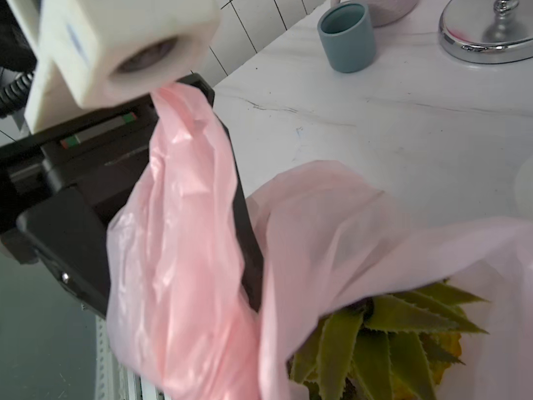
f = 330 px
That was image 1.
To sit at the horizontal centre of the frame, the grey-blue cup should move left.
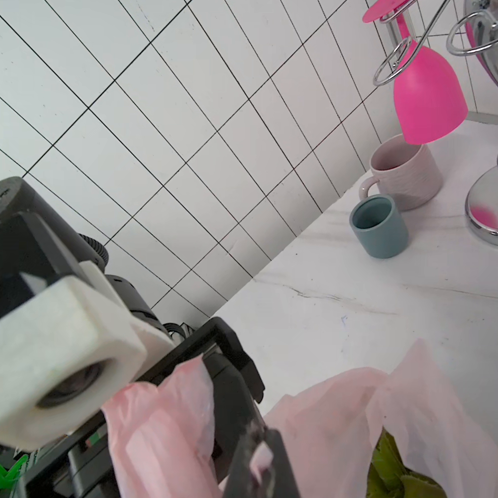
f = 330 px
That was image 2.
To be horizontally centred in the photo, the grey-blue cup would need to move left.
